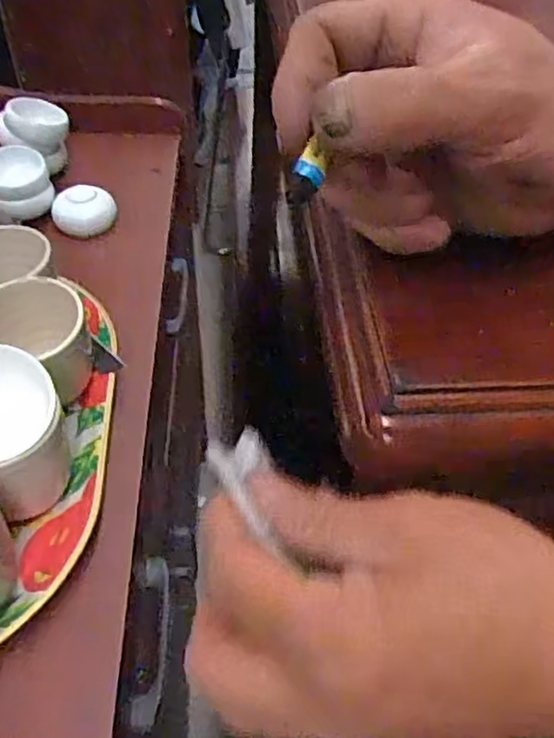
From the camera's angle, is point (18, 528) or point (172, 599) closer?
point (18, 528)

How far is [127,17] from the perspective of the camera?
142.6cm

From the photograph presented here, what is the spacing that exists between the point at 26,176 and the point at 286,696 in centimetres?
60.6

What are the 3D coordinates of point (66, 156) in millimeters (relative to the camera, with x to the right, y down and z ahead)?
(-230, -232, 725)

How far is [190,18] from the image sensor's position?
142.9 centimetres

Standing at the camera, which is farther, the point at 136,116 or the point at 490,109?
the point at 136,116

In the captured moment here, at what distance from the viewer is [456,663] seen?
184 mm

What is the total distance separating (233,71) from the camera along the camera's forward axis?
1.480 meters

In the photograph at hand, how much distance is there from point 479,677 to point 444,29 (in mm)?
203

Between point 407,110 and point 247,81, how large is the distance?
142.0 centimetres

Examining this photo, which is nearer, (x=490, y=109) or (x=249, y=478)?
(x=490, y=109)

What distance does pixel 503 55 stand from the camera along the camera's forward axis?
0.683 ft

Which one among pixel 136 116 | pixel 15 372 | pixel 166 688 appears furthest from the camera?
pixel 136 116

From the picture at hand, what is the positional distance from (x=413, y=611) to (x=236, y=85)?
1.506 m

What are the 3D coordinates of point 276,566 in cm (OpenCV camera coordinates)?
(0.0, 6.1, 20.7)

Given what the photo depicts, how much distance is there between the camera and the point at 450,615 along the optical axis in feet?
0.618

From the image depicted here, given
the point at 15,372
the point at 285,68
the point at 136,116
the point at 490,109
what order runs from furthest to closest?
the point at 136,116
the point at 15,372
the point at 285,68
the point at 490,109

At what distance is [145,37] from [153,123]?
796 mm

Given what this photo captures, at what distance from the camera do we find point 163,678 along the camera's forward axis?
484 millimetres

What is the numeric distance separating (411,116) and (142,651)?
0.429 m

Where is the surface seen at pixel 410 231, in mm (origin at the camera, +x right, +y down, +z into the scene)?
(50, -52, 248)

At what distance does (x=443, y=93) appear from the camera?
0.664 ft

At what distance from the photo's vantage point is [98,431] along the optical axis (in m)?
0.488
